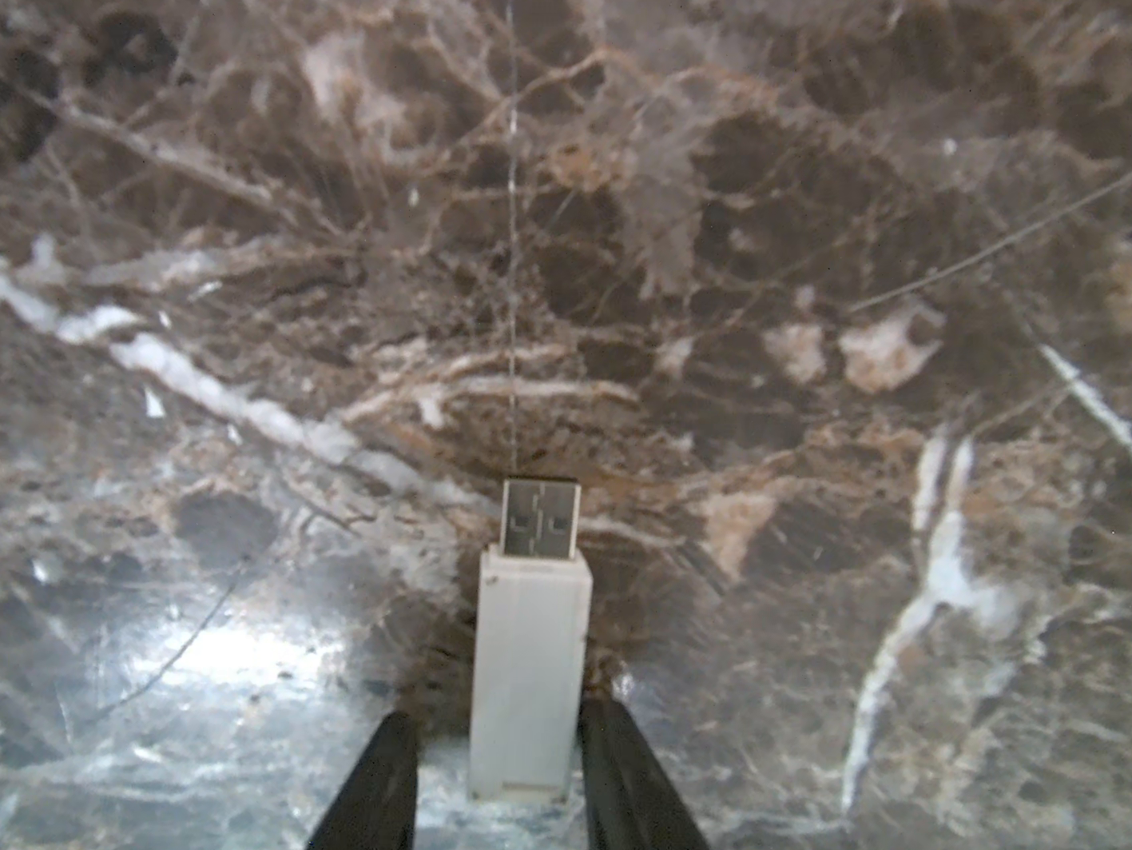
### Longest visible extent of the white usb drive?
5.2 centimetres.

### Depth to the white usb drive, please.
8.5 centimetres.

### What's the actual width across the white usb drive?
1.7 centimetres.

